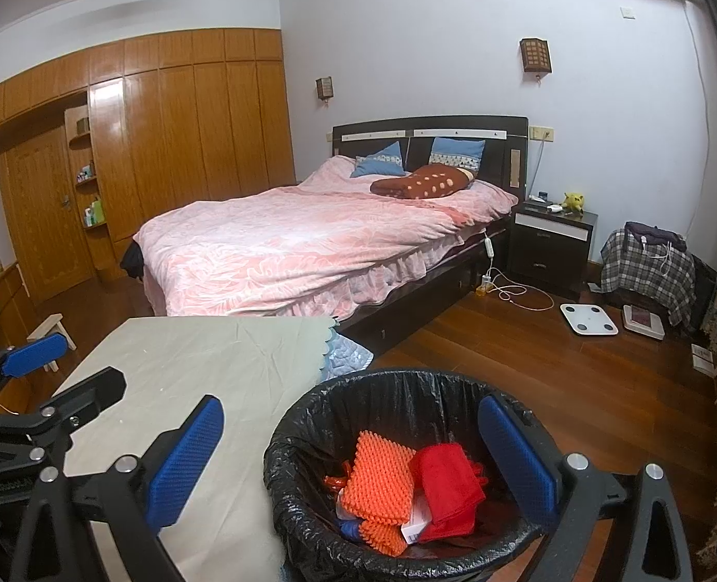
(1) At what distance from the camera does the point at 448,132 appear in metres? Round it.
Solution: Its depth is about 2.1 metres.
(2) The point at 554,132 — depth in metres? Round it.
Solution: 1.6 metres from the camera.
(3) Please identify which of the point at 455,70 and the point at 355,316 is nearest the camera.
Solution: The point at 355,316, by the look of it.
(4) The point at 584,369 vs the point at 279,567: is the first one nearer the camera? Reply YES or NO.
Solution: NO.
